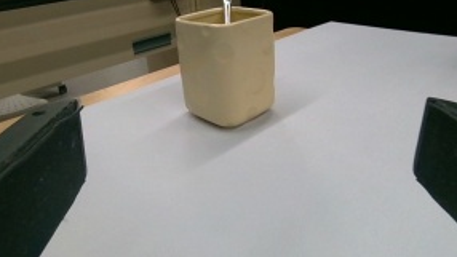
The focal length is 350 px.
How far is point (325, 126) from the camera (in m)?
0.349
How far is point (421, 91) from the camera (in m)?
0.404
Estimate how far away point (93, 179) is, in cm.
29.9
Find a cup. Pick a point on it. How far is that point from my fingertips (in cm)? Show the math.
Where the fingertips would meet: at (241, 113), depth ~ 11.4 cm
Cup: at (226, 51), depth ~ 32.0 cm
Ahead = object depth - fingertip depth = 32.0 - 11.4 = 20.6 cm
Right of the fingertips ~ 0.4 cm
Down from the fingertips ~ -4.3 cm
Straight-line distance = sqrt(ahead**2 + right**2 + down**2) = sqrt(20.6**2 + 0.4**2 + (-4.3)**2) = 21.0 cm
